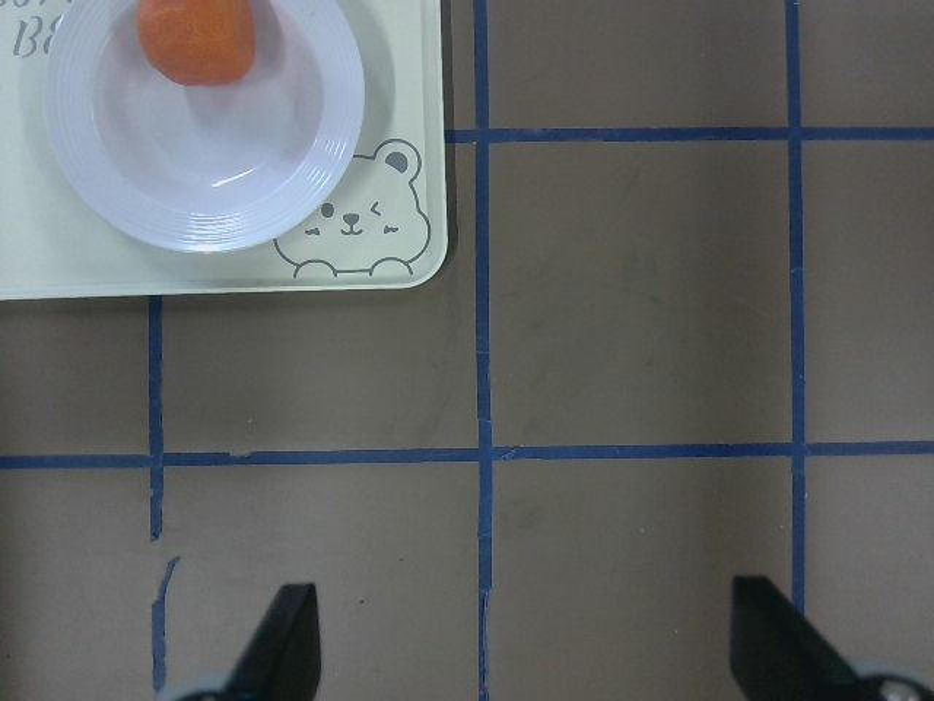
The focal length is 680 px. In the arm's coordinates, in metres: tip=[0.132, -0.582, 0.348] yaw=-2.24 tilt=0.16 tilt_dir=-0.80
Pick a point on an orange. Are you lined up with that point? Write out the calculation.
Orange: pixel (199, 43)
Where the gripper would land: (479, 451)
Error right in the image ≈ -0.175 m
Error up in the image ≈ 0.273 m
Image right, in the arm's axes = (cos(yaw), sin(yaw)) = (cos(-2.24), sin(-2.24)) = (-0.620, -0.784)
Image up, in the arm's axes = (-sin(yaw), cos(yaw)) = (0.784, -0.620)
Move = error right × image right + error up × image up = -0.175 × (-0.620, -0.784) + 0.273 × (0.784, -0.620) = (0.323, -0.032) m
New position = tip + move = (0.132, -0.582) + (0.323, -0.032) = (0.455, -0.614) m
Distance to move = √(0.323² + (-0.032)²) = 0.325 m
Lined up (within 0.02 m)? 0.325 ≥ 0.02, so no
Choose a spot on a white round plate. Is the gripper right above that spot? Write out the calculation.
White round plate: pixel (193, 168)
Where the gripper would land: (479, 451)
Error right in the image ≈ -0.206 m
Error up in the image ≈ 0.214 m
Image right, in the arm's axes = (cos(yaw), sin(yaw)) = (cos(-2.24), sin(-2.24)) = (-0.620, -0.784)
Image up, in the arm's axes = (-sin(yaw), cos(yaw)) = (0.784, -0.620)
Move = error right × image right + error up × image up = -0.206 × (-0.620, -0.784) + 0.214 × (0.784, -0.620) = (0.295, 0.029) m
New position = tip + move = (0.132, -0.582) + (0.295, 0.029) = (0.427, -0.553) m
Distance to move = √(0.295² + 0.029²) = 0.296 m
Lined up (within 0.02 m)? 0.296 ≥ 0.02, so no
